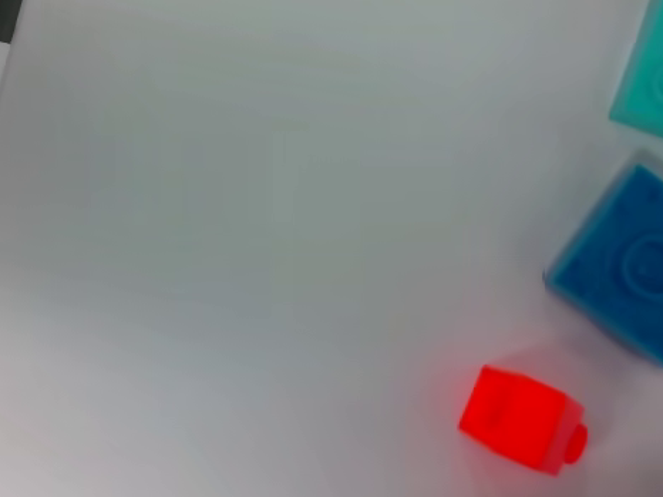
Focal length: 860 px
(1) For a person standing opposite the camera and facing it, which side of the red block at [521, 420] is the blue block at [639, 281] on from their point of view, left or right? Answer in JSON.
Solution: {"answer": "left"}
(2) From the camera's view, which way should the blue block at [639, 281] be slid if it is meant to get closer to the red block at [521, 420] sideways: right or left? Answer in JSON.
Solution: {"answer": "left"}
